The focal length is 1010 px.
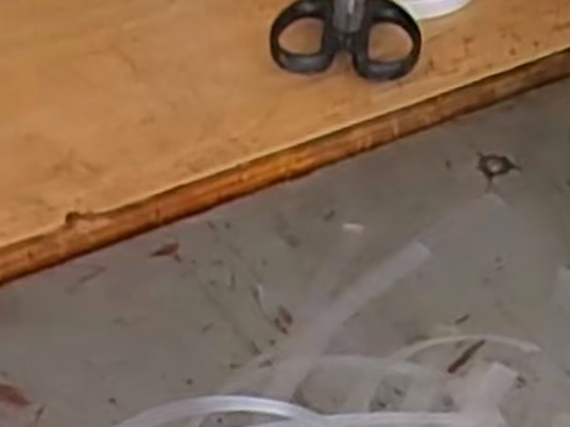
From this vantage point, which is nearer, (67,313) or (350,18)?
(67,313)

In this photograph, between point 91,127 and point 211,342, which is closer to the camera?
point 211,342

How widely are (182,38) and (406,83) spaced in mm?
123

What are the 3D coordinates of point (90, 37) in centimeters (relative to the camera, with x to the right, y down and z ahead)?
(-10.1, -9.1, 53.7)

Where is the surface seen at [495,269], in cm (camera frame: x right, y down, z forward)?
(8.6, 2.3, 40.8)

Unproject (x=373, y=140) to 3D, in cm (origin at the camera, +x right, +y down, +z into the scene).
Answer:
(4.2, -3.5, 48.1)

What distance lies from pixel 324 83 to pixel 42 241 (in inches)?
6.13

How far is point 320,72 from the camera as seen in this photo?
0.488 metres

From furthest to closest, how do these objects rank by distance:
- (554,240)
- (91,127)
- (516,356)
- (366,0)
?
(366,0)
(91,127)
(554,240)
(516,356)

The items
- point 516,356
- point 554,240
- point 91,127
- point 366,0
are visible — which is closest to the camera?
point 516,356

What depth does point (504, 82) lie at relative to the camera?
0.508 meters

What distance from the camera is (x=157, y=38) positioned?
21.13 inches

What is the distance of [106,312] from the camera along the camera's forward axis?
1.298 ft

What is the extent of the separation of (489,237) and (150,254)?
0.466 feet

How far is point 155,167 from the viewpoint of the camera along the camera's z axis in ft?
1.462

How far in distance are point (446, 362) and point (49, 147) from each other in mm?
206

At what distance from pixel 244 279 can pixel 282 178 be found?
0.070 metres

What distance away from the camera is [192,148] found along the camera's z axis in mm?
457

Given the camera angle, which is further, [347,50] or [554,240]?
[347,50]

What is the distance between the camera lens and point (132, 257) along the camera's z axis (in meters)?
0.421

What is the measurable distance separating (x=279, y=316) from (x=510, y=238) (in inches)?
4.25

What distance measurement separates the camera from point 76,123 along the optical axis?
475mm

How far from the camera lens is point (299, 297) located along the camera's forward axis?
1.293 ft
